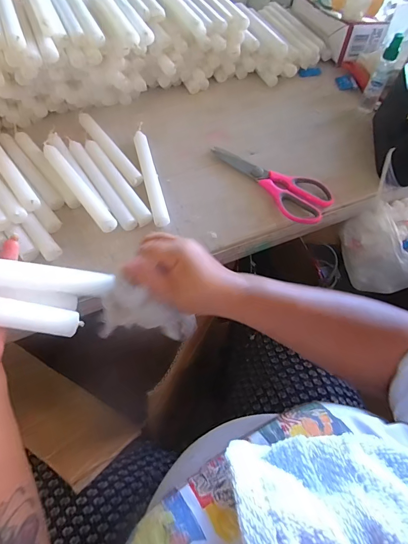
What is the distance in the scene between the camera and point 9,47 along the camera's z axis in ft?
1.380

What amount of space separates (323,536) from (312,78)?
29.66 inches

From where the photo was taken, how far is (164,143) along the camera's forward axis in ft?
1.811

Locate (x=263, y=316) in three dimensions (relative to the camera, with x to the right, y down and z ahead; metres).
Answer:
(0.060, 0.043, 0.358)

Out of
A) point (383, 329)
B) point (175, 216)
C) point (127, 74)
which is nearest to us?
point (383, 329)

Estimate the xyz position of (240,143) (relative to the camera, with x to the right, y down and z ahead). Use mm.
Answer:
(63, -226, 574)

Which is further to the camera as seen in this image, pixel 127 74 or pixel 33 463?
pixel 127 74

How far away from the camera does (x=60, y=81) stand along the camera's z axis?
0.506m

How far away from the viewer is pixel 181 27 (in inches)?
21.23

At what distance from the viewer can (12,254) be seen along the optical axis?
30.9 cm

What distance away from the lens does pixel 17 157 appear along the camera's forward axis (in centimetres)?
50.9

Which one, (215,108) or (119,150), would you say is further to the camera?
(215,108)

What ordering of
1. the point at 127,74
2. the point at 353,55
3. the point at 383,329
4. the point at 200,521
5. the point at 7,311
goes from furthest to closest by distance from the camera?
the point at 353,55 > the point at 127,74 > the point at 383,329 > the point at 7,311 > the point at 200,521

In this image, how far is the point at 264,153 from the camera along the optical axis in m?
0.560

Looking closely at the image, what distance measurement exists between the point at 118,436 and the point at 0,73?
55.3 cm

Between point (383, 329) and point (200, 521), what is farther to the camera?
point (383, 329)

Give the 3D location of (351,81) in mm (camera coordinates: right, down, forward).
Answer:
(303, -394, 669)

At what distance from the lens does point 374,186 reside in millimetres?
534

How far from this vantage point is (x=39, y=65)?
44.0 cm

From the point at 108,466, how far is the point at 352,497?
0.399 m

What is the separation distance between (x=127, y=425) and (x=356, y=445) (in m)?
0.433

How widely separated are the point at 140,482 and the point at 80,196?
0.386 m

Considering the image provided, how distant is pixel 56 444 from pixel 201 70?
661 millimetres
